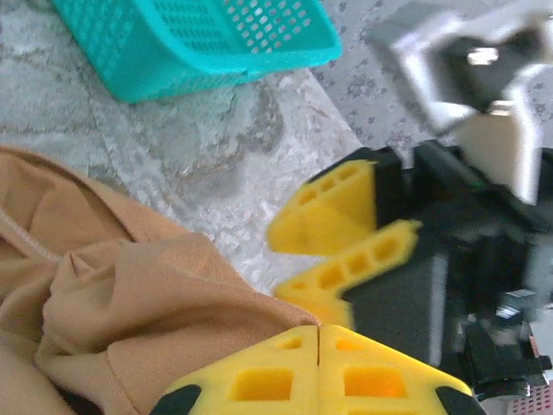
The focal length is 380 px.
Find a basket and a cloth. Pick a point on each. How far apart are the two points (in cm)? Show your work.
Basket: pixel (158, 36), depth ≈ 20.6 cm
Cloth: pixel (152, 305), depth ≈ 12.0 cm
Gap in the image plane ≈ 13.0 cm
Depth gap = 20.6 - 12.0 = 8.6 cm
Straight-line distance = √(gap in the image plane² + depth gap²) = √(13.0² + 8.6²) = 15.6 cm
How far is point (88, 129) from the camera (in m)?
0.27
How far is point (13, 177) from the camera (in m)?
0.21
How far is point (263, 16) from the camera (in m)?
0.43
